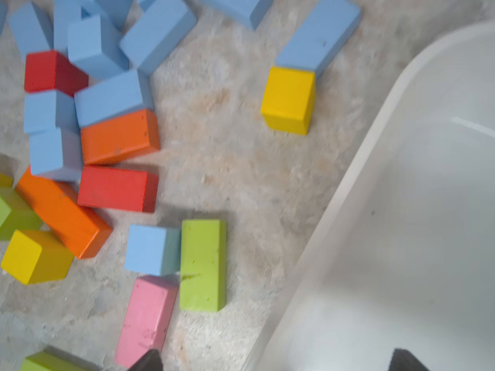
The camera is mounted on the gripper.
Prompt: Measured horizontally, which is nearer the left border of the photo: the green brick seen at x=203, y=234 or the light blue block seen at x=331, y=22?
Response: the green brick

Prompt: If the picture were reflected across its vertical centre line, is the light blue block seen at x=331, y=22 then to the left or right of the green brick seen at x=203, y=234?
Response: left

